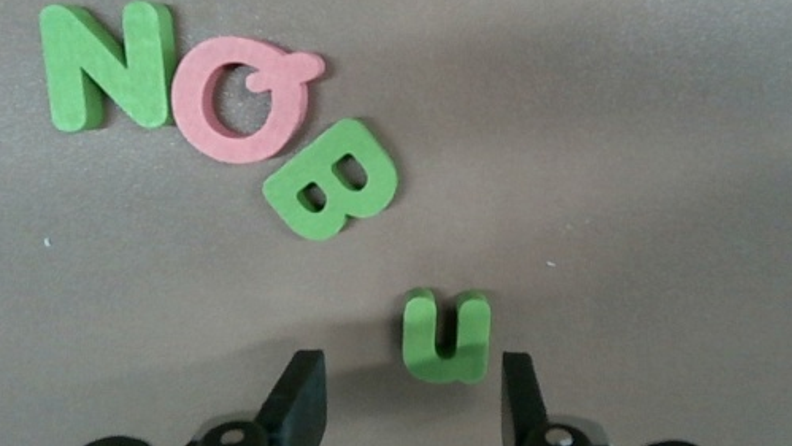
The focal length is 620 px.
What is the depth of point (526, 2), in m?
0.161
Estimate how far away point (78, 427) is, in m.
0.173
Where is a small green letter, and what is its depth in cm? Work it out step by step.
Position in the image: (89, 65)
Endpoints: (46, 68), (173, 63)
Size in pixels = sqrt((173 - 46)^2 + (68 - 63)^2) = 127 px
Physical size ≈ 3.1 cm
Depth = focal length * physical size / size in pixels = 620 * 3.1 / 127 = 15.1 cm
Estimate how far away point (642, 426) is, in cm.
18.0
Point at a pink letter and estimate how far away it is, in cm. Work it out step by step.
Position in the image: (283, 73)
Endpoints: (172, 84), (303, 116)
Size in pixels = sqrt((303 - 172)^2 + (116 - 84)^2) = 135 px
Physical size ≈ 3.4 cm
Depth = focal length * physical size / size in pixels = 620 * 3.4 / 135 = 15.6 cm
